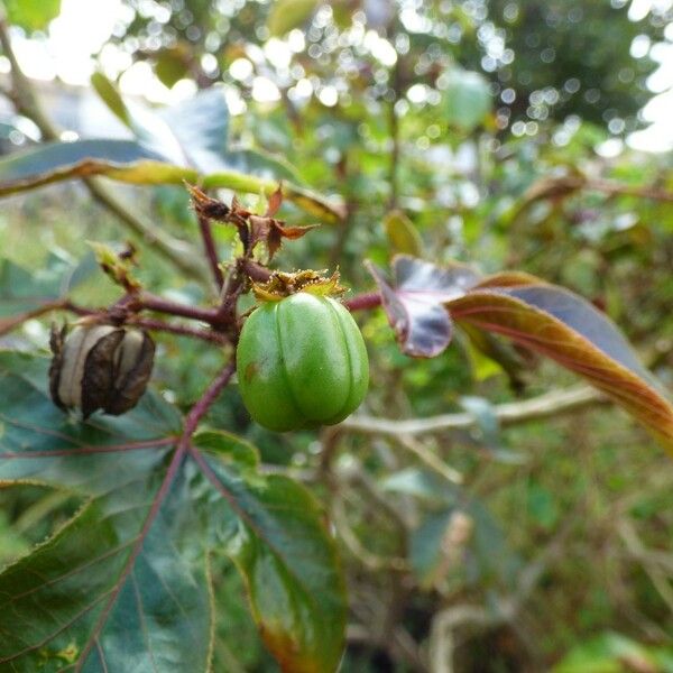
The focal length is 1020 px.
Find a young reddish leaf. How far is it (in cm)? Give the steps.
Pixel: (422, 302)
Edges: (420, 357), (423, 260)
Size in the image = √((423 - 420)² + (357 - 260)²) = 97 px
Actual size ≈ 1.0 cm
Depth = focal length · actual size / size in the image = 1020 · 1.0 / 97 = 10.5 cm
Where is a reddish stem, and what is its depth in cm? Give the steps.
Pixel: (178, 330)
Edges: (127, 321), (228, 340)
Size in the image = √((228 - 127)² + (340 - 321)²) = 103 px
Actual size ≈ 1.1 cm
Depth = focal length · actual size / size in the image = 1020 · 1.1 / 103 = 10.9 cm
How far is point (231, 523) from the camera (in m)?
0.115
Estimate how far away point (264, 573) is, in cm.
11.4
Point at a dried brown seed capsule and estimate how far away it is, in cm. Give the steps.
Pixel: (100, 368)
Edges: (49, 375), (153, 360)
Size in the image = √((153 - 49)² + (375 - 360)²) = 105 px
Actual size ≈ 1.1 cm
Depth = focal length · actual size / size in the image = 1020 · 1.1 / 105 = 10.7 cm
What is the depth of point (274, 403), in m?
0.090
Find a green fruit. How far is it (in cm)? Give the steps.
Pixel: (302, 362)
Edges: (291, 429), (312, 295)
Size in the image = √((312 - 291)² + (429 - 295)²) = 136 px
Actual size ≈ 1.2 cm
Depth = focal length · actual size / size in the image = 1020 · 1.2 / 136 = 9.0 cm
